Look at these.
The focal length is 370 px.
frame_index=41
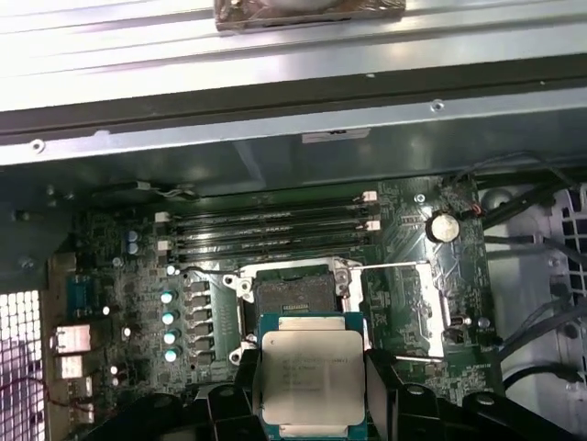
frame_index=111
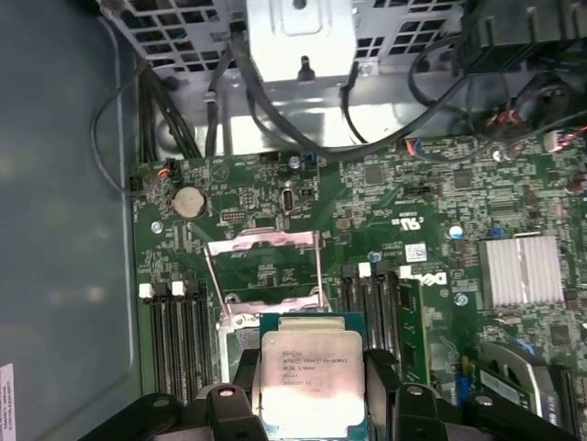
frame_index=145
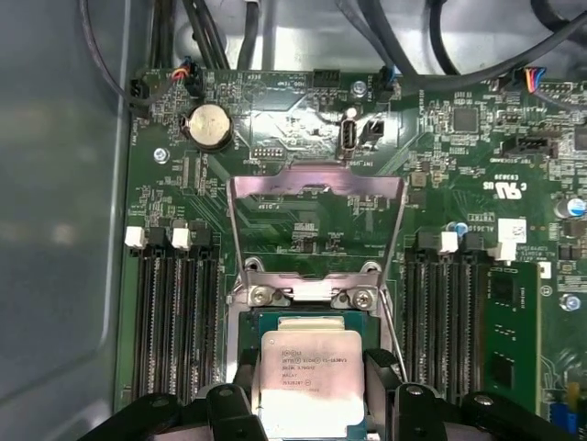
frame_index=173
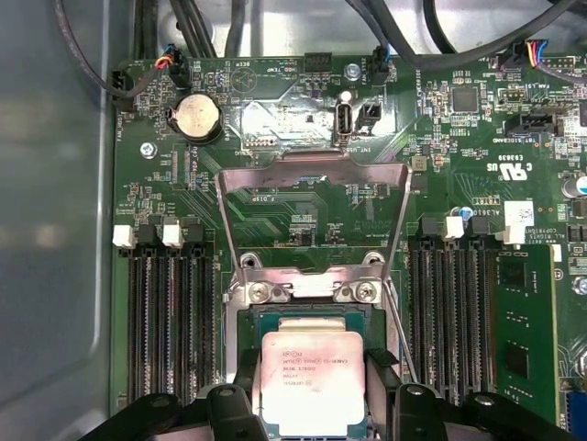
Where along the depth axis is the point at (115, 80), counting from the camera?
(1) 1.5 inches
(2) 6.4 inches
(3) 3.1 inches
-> 2
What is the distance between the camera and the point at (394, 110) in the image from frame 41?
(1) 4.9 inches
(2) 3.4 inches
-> 1
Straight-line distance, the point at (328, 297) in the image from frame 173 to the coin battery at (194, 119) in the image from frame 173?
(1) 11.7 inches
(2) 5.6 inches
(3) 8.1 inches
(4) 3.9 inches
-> 4
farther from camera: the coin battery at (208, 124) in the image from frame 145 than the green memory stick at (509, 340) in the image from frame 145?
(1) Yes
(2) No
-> 1
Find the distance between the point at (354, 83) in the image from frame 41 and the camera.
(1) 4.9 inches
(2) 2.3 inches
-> 1
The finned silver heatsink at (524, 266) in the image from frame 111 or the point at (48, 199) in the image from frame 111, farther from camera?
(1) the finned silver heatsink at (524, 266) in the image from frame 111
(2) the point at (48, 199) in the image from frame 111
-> 1
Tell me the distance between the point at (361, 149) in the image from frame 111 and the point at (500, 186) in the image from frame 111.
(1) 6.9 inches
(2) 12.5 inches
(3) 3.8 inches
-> 3
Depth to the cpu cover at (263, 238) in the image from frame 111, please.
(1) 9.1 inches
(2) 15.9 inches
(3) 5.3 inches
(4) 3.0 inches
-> 1
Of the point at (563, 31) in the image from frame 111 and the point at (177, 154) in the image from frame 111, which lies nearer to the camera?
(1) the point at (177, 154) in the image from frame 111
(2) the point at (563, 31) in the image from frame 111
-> 2
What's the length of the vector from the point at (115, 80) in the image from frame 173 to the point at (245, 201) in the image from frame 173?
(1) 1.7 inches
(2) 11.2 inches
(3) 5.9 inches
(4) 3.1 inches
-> 4
